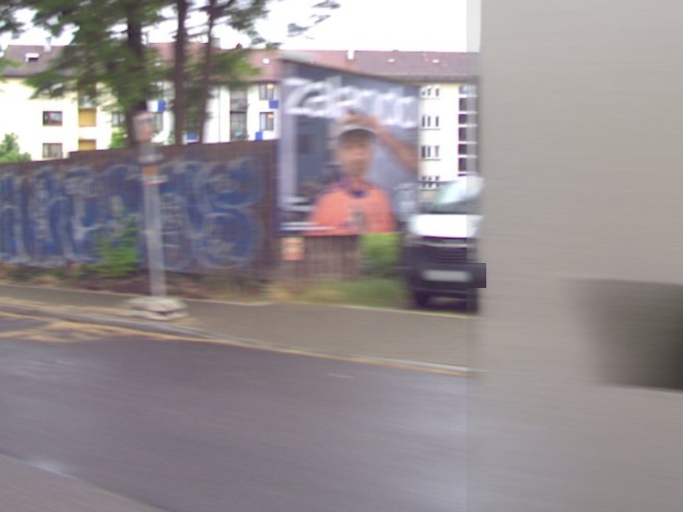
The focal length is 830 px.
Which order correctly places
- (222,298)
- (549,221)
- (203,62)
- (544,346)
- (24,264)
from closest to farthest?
(544,346)
(549,221)
(222,298)
(203,62)
(24,264)

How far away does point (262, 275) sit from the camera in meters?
12.5

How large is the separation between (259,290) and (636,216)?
736 cm

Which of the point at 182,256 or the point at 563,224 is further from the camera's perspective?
the point at 182,256

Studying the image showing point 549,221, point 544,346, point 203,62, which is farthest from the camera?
point 203,62

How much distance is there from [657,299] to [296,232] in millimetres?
6446

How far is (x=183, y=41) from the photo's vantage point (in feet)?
44.8

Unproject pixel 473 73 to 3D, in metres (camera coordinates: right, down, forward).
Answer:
(12.27, -16.89, 80.08)

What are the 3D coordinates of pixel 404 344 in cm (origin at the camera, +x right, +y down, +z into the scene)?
(67, 95, 943)

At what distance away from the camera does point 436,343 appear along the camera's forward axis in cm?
943

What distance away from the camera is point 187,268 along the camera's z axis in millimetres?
13297

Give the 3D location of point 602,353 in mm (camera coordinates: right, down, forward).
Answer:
(2552, 927, 8771)

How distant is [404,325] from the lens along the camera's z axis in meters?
10.6

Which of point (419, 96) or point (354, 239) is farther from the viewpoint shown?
point (419, 96)

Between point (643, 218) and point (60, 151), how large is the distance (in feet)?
207

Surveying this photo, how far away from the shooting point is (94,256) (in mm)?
14424

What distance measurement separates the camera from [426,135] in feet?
49.5

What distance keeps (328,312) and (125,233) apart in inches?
174

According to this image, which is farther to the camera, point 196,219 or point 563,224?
point 196,219

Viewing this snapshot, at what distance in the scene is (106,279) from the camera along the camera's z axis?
1389 cm

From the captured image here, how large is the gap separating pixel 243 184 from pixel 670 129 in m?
50.8

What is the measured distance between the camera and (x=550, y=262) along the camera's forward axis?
11.5 meters

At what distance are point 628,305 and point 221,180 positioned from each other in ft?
23.2
